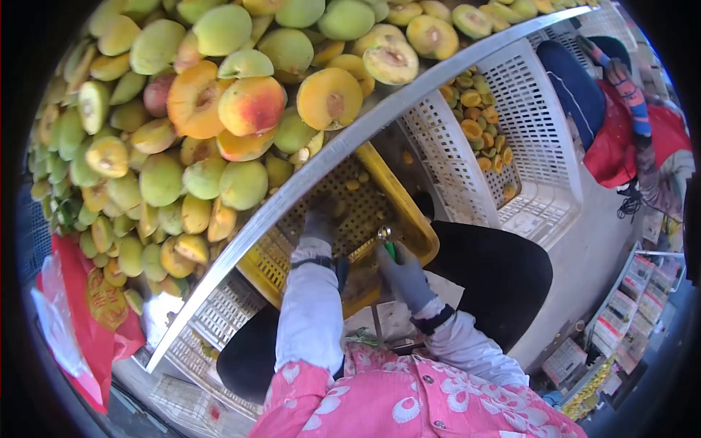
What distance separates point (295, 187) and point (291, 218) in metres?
0.476

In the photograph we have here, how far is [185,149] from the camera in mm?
181

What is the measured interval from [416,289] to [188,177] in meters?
0.361

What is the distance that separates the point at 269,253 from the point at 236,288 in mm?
290

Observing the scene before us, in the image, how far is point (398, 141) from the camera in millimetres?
599

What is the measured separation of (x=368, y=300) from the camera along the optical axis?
0.488 meters

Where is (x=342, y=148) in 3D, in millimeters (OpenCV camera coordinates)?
(-16, -76, 201)

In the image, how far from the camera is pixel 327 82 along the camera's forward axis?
0.557 ft

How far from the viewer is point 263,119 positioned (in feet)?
0.539

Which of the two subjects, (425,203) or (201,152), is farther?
(425,203)

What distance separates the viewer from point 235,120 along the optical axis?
0.500 ft

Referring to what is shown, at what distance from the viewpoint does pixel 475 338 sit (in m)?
0.297

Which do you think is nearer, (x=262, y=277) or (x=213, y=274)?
(x=213, y=274)

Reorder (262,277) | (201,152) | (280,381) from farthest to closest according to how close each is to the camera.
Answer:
(262,277) → (280,381) → (201,152)

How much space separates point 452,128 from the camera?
357mm

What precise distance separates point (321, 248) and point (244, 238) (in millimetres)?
204

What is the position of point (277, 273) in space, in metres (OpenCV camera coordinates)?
(-0.198, 0.107, 0.511)

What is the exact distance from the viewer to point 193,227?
212 mm

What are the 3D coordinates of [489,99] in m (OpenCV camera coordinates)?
(0.406, -0.406, 0.534)

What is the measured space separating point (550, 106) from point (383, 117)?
53.2cm

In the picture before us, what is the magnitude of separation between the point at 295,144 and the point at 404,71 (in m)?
0.136

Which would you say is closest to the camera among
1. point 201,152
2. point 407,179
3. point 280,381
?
point 201,152

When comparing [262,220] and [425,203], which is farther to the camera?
[425,203]
